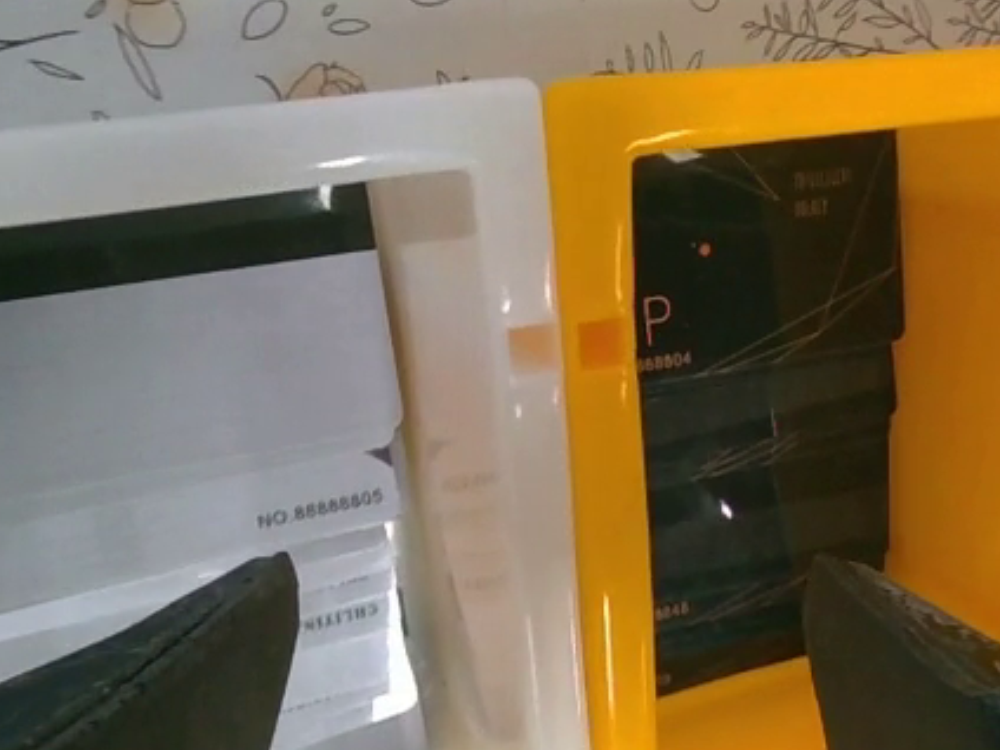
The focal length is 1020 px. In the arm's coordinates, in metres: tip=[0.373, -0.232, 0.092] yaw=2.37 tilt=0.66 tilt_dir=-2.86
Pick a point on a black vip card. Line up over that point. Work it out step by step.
Black vip card: pixel (770, 215)
Where the gripper would land: (553, 580)
Gap right in the picture: about 0.076 m
Gap up in the picture: about 0.046 m
Picture right, in the arm's axes = (cos(yaw), sin(yaw)) = (cos(2.37), sin(2.37)) = (-0.717, 0.697)
Picture up, in the arm's axes = (-sin(yaw), cos(yaw)) = (-0.697, -0.717)
Move = gap right * picture right + gap up * picture up = 0.076 * (-0.717, 0.697) + 0.046 * (-0.697, -0.717) = (-0.087, 0.020) m
Target = tip + move = (0.373, -0.232) + (-0.087, 0.020) = (0.286, -0.212) m
Distance to move = sqrt((-0.087)^2 + 0.020^2) = 0.089 m
Lined up before the move (within 0.02 m)? 0.089 >= 0.02, so no
